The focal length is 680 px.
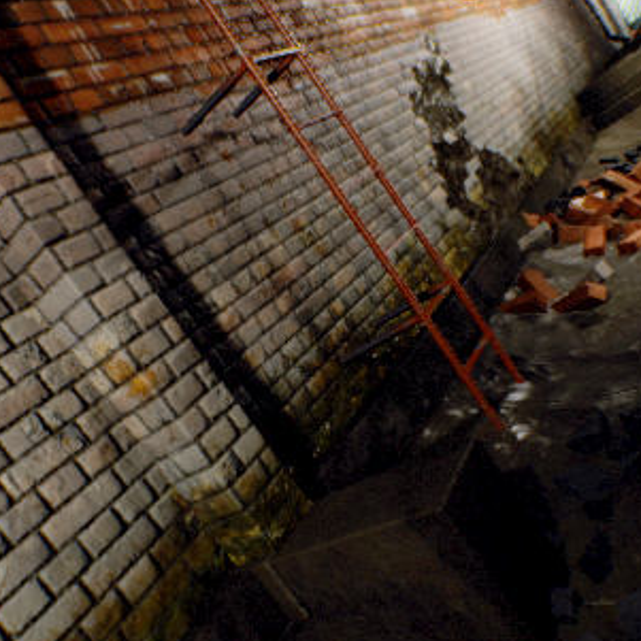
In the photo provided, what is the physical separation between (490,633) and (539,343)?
2126 millimetres

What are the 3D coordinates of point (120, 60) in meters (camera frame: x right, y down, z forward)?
(-0.86, -1.09, 2.98)

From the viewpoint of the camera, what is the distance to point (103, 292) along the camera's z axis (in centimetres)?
212

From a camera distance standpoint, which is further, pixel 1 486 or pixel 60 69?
pixel 60 69

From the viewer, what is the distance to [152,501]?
7.08ft

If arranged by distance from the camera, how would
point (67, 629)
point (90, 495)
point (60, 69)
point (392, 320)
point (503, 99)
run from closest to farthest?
point (67, 629) < point (90, 495) < point (60, 69) < point (392, 320) < point (503, 99)

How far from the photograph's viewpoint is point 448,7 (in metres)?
6.80

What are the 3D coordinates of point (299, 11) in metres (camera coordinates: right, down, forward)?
(-0.14, -1.89, 4.43)

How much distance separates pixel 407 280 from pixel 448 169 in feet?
4.60

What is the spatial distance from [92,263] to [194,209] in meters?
0.87

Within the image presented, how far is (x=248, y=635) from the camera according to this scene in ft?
6.75

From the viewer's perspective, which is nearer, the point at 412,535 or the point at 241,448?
the point at 412,535

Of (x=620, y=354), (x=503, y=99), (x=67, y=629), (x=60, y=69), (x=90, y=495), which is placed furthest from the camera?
(x=503, y=99)

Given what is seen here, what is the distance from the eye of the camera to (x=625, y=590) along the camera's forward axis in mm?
1889

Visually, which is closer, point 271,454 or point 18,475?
point 18,475

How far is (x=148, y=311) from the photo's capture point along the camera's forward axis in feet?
7.27

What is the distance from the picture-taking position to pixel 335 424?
299cm

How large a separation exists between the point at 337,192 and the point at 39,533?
68.7 inches

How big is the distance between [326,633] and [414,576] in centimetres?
41

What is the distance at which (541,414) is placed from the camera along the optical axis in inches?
119

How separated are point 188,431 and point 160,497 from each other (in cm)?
27

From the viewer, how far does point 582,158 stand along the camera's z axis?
7758mm

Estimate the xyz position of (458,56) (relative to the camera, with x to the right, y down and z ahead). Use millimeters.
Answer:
(1234, -2342, 6454)
